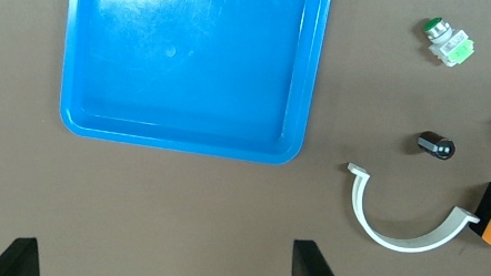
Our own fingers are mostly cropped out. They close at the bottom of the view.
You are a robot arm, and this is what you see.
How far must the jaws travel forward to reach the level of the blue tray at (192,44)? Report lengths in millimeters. roughly 437mm
